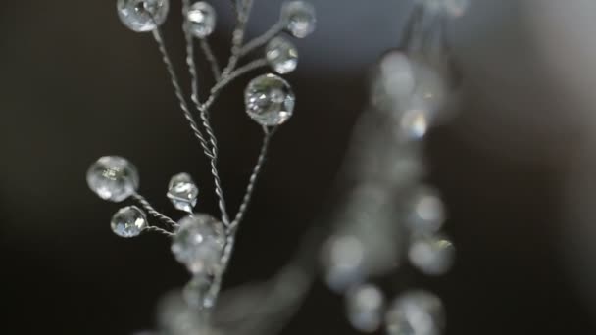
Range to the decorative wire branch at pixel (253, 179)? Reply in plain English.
Estimated at 135 mm.

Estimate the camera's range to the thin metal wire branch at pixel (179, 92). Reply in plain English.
That's 135 mm.

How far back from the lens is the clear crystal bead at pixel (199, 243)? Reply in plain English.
I'd say 128 mm.

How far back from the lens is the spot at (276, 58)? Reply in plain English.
It's 142 mm away.

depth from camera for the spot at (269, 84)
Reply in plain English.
About 134 mm from the camera.

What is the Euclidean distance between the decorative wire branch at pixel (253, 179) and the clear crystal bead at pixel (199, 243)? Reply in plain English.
About 13 mm apart.

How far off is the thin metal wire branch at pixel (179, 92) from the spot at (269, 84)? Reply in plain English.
I'd say 13 mm.

